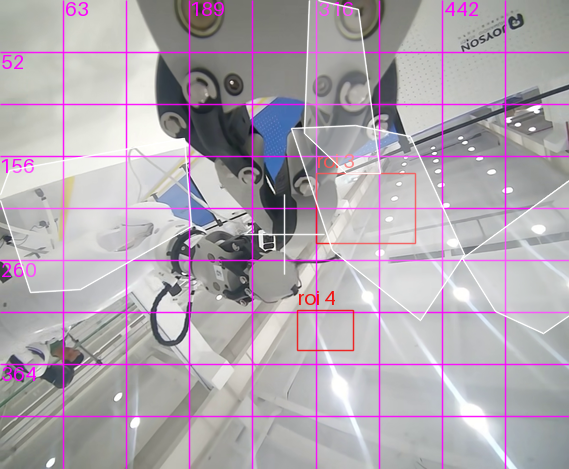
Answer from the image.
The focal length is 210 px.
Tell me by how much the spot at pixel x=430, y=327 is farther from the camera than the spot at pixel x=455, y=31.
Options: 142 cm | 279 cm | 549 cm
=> 279 cm
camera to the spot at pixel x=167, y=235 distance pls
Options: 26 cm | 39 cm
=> 26 cm
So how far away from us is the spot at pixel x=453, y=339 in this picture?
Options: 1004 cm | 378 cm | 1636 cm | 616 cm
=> 378 cm
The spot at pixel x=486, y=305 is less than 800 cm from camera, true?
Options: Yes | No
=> Yes
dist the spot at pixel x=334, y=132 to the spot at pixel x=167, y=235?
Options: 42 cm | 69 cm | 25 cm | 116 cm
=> 25 cm
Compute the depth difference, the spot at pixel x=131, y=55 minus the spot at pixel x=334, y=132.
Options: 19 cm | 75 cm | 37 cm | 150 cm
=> 19 cm
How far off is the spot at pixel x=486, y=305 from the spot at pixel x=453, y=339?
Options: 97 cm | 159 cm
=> 97 cm
